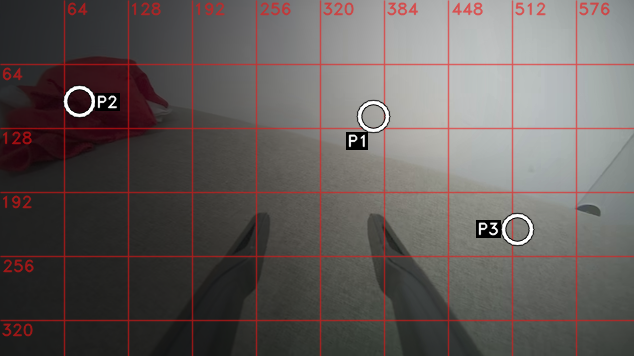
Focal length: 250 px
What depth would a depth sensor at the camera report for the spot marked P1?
Roughly 54.4 centimeters.
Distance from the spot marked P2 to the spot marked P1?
Roughly 48.6 centimeters.
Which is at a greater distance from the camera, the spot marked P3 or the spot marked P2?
The spot marked P2.
